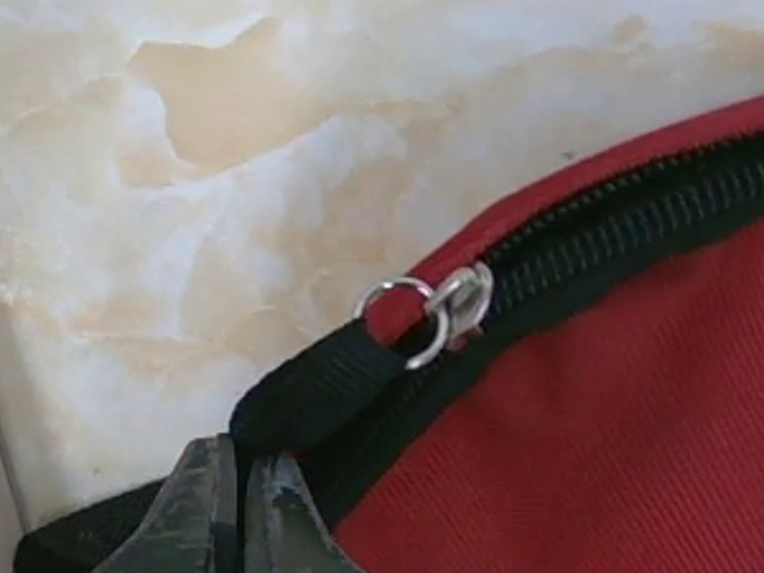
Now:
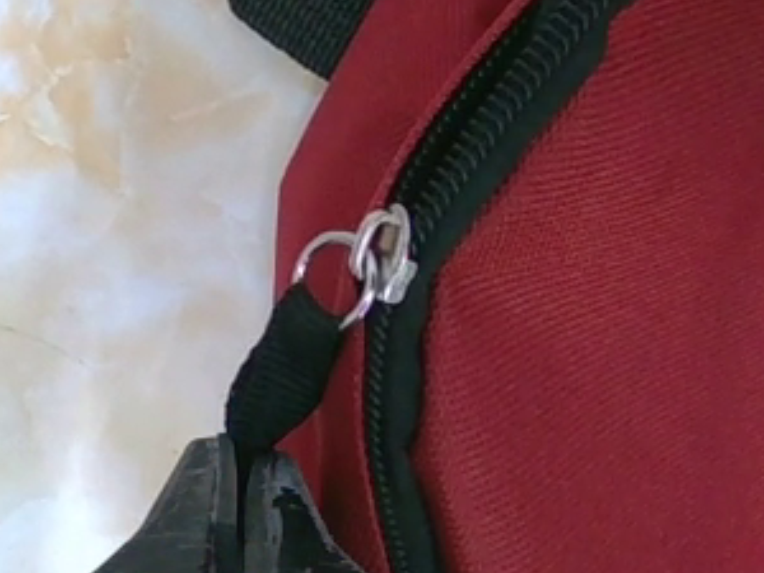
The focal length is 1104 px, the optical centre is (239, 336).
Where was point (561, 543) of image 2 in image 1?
out of view
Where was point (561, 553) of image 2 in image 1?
out of view
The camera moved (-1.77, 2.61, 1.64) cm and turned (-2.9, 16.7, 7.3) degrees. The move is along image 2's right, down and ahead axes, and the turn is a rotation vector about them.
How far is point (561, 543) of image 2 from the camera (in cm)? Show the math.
Match in image 1: out of view, so can't triangulate
Estimated depth ≈ 18.4 cm
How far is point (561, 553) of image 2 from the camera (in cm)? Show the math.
Match in image 1: out of view, so can't triangulate
Estimated depth ≈ 18.4 cm
